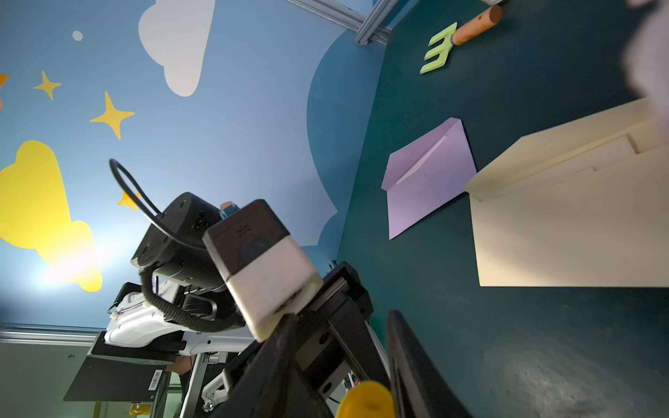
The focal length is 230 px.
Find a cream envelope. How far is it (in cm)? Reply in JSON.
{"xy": [561, 235], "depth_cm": 21.1}
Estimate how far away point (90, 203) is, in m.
0.607
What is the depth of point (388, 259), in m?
0.471
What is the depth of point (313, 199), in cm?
74.2
